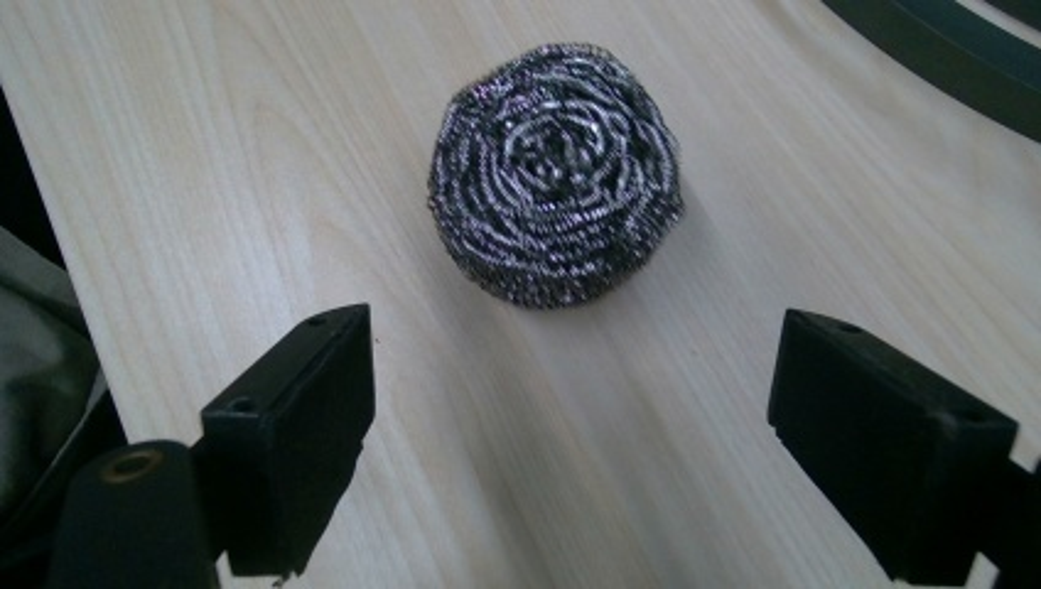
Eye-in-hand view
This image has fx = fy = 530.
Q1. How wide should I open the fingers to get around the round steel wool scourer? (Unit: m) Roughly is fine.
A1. For the round steel wool scourer, the width is 0.06 meters.

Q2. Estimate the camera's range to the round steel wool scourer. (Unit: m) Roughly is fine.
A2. The distance between the lens and the round steel wool scourer is 0.11 meters.

